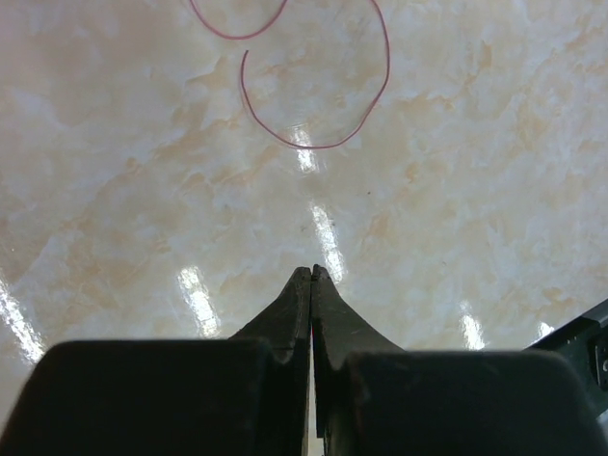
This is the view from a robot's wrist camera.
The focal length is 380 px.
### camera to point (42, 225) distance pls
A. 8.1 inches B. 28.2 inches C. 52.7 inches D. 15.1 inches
A

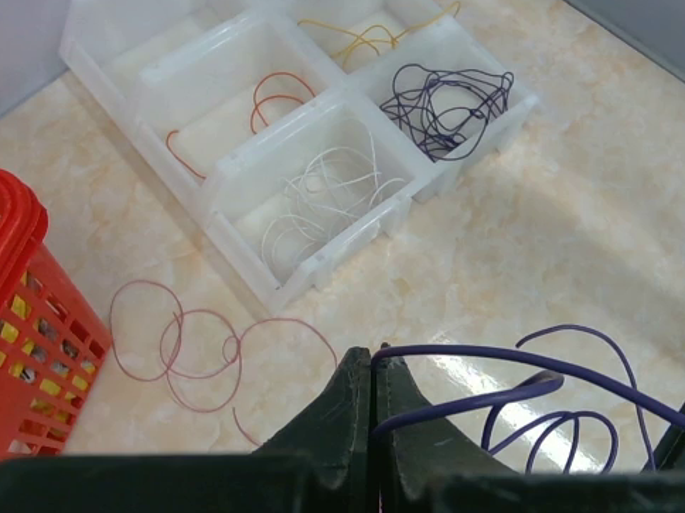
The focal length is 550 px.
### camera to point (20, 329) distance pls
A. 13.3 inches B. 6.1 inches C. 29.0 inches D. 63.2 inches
A

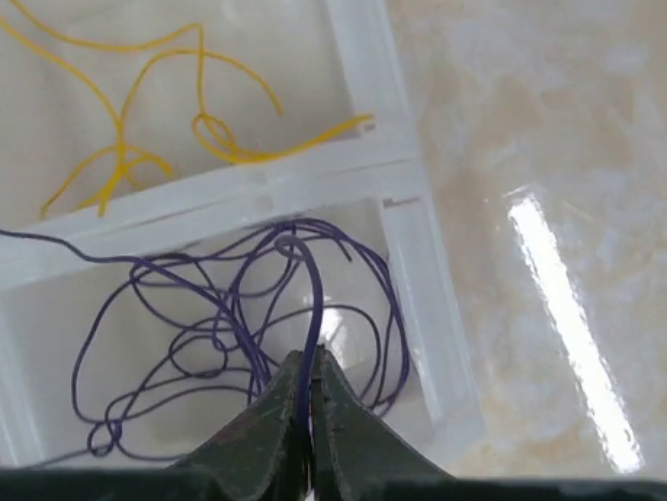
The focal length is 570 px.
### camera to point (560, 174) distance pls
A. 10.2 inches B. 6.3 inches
A

